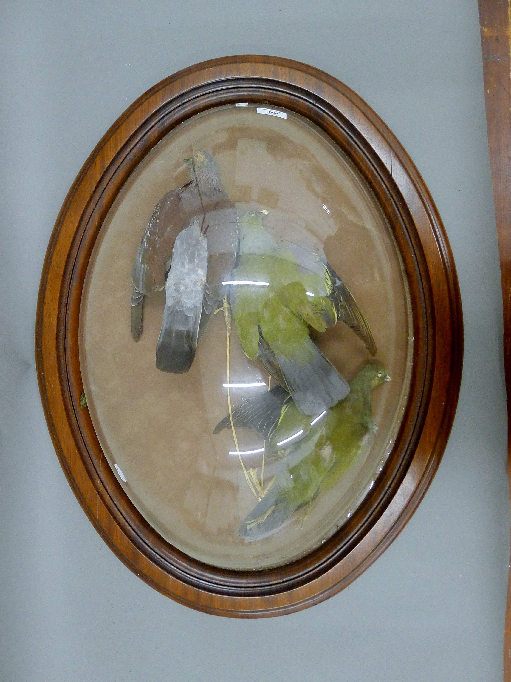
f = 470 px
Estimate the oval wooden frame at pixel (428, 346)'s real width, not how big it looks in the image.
56.2cm
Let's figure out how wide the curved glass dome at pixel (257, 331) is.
41.6cm
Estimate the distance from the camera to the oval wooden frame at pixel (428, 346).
60.2cm
